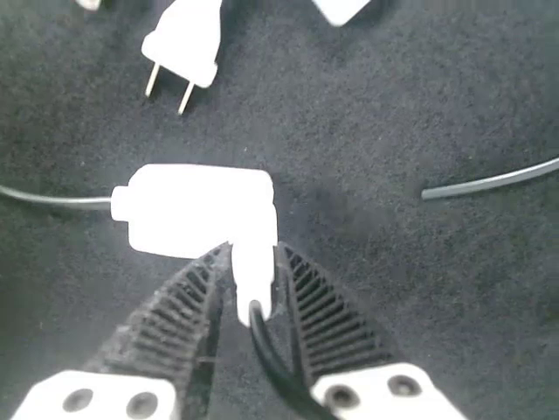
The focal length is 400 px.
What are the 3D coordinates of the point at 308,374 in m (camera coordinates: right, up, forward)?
(0.007, -0.033, 0.078)

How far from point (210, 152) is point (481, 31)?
0.103 metres

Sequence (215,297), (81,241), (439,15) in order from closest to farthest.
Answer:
1. (215,297)
2. (439,15)
3. (81,241)

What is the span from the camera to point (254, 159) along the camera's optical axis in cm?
14.8

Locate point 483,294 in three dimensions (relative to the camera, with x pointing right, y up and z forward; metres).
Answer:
(0.087, -0.038, 0.167)

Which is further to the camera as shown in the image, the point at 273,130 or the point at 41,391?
the point at 273,130

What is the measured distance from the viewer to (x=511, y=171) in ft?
0.495

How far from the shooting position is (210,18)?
123 millimetres

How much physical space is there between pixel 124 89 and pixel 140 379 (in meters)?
0.101

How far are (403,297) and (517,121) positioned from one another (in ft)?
0.263

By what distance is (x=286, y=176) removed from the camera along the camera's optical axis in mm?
150

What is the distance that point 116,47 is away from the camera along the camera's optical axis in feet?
0.447

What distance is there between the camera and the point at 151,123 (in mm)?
144

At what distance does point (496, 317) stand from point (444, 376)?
0.036 m

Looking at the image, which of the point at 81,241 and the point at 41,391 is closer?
the point at 41,391

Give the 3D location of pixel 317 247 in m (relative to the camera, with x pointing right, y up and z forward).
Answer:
(0.017, -0.017, 0.159)

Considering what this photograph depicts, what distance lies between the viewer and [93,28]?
13.4 cm

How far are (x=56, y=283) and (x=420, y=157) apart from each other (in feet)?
0.501

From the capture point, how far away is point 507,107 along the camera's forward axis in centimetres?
14.4

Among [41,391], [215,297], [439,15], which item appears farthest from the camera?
[439,15]

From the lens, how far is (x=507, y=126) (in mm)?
146

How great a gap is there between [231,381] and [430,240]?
10.6 centimetres

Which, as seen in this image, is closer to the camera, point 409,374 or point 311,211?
point 409,374
